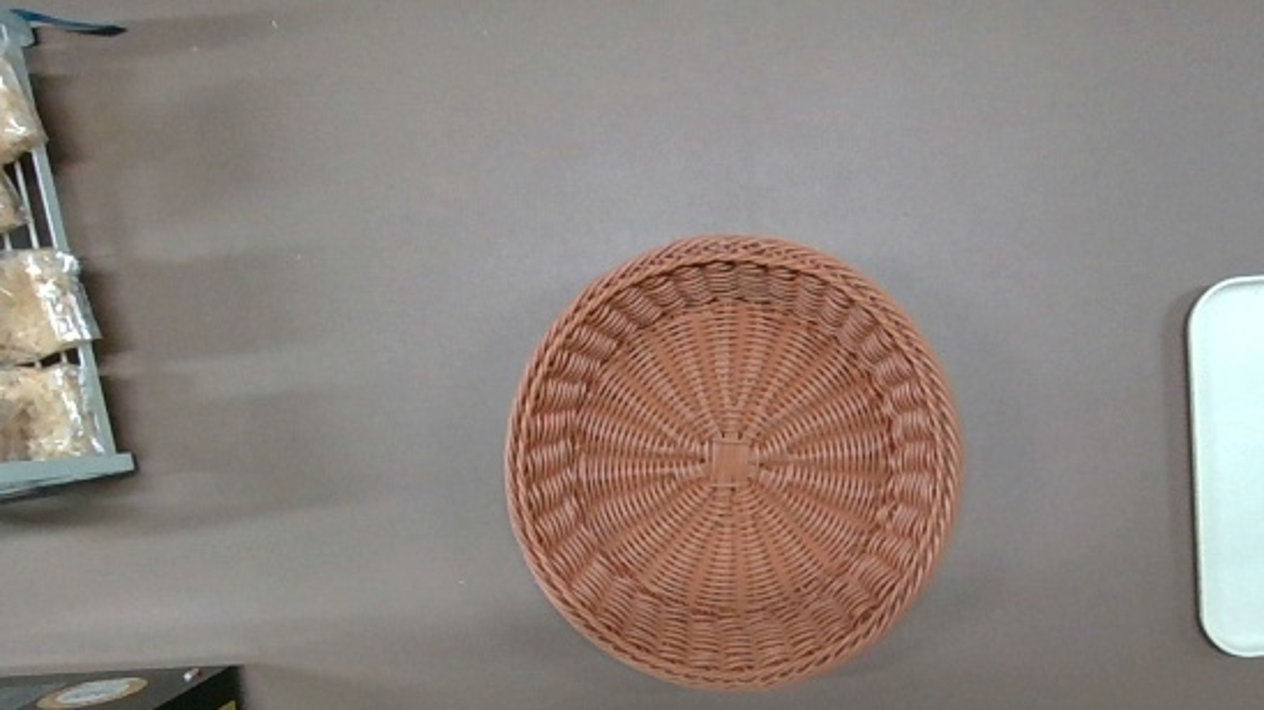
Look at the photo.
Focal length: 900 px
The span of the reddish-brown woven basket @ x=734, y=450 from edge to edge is 0.292 m.
